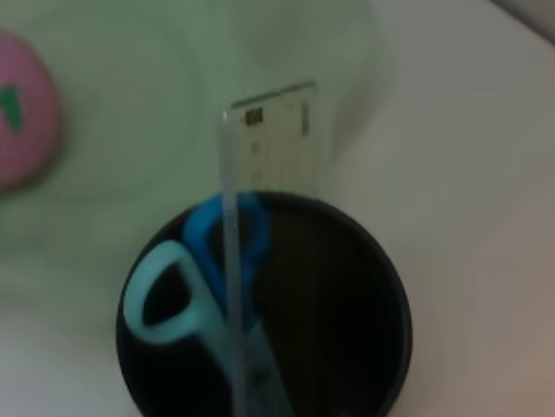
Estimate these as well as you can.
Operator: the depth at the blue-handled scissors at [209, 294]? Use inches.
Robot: 12.7
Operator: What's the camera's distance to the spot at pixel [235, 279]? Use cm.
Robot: 30.9
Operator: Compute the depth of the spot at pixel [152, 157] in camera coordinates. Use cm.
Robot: 44.4
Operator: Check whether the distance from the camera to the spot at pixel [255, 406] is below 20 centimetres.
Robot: no
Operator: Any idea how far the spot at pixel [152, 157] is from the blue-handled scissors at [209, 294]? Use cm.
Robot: 13.4
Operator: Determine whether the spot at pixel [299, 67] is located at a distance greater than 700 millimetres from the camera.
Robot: no
